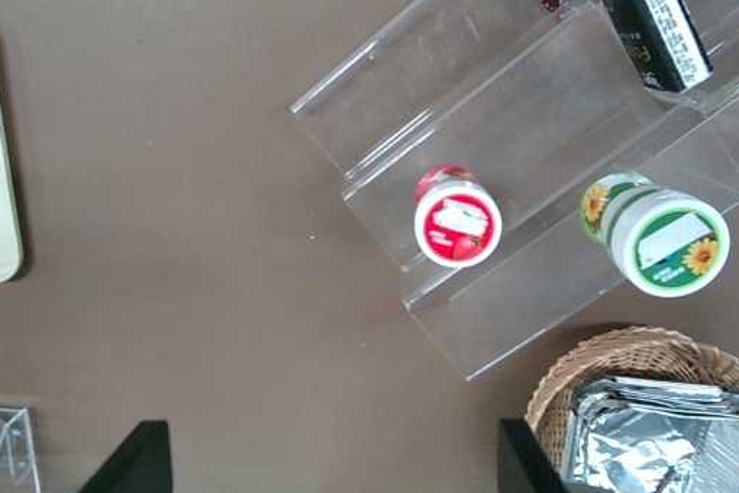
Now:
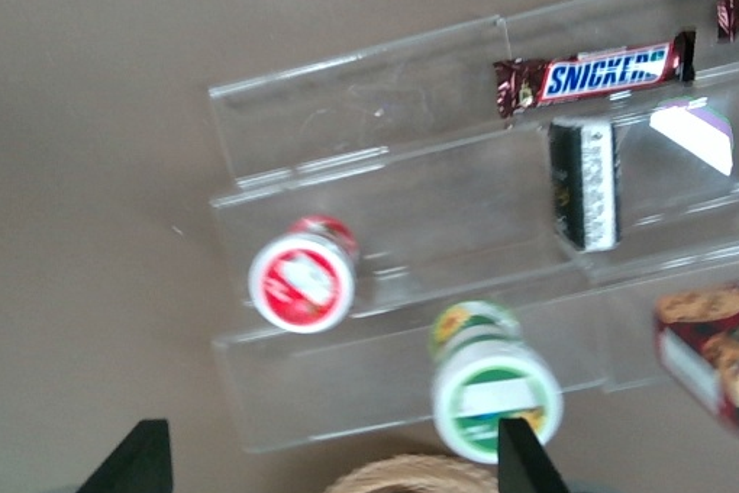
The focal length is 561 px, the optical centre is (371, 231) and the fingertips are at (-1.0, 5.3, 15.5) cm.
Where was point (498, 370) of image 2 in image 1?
[662, 216]
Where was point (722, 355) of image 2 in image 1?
out of view
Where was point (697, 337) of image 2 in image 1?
out of view
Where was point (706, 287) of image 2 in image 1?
out of view
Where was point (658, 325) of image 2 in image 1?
out of view
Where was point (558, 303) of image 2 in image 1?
[671, 149]
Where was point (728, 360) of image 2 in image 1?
out of view
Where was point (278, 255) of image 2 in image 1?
[430, 210]
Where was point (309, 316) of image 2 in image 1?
[475, 248]
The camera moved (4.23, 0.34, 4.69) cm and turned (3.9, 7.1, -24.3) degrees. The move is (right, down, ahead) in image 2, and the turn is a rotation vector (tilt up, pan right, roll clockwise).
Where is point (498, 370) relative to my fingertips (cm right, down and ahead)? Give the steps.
Same point in image 1: (662, 216)
Lens distortion: small
Without the rotation = (662, 216) rotated by (-3.9, -7.1, 24.3) degrees = (556, 354)
Parallax in x = 556 - 498 = 58 px
Pixels from centre = 556 - 371 = 185 px
Depth = (focal length * move right - pixels from centre * move ahead) / parallax = (561 * 4.23 - 185 * 4.69) / 58 = (2373.03 - 867.65) / 58 = 1505.38 / 58 = 26.0 cm
Right of the camera = (x - centre x) * depth / focal length = (498 - 371) * 26.0 / 561 = 5.9 cm
Down from the camera = (y - centre y) * depth / focal length = (370 - 231) * 26.0 / 561 = 6.4 cm
Offset = (right, down, depth) - fingertips = (5.9, 6.4, 26.0) - (-1.0, 5.3, 15.5) = (6.9, 1.1, 10.5) cm
Between the fingers? no
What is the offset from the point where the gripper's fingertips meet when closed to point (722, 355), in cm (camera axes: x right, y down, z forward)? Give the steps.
Same point in image 1: out of view, so can't triangulate
Estimated depth: about 25.8 cm
Right of the camera: about 16.3 cm
Down from the camera: about 5.8 cm
Offset = (right, down, depth) - fingertips = (16.3, 5.8, 25.8) - (-1.0, 5.3, 15.5) = (17.3, 0.5, 10.3) cm
Between the fingers? no
